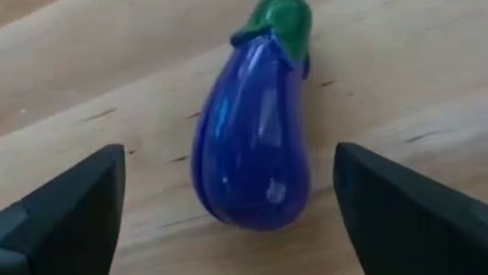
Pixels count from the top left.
lateral correction for the green cap at (x=282, y=19):
Right.
remaining TCP advance to the green cap at (x=282, y=19):
4cm.
wrist frame vert delta from the tool axis to the green cap at (x=282, y=19):
3cm up.
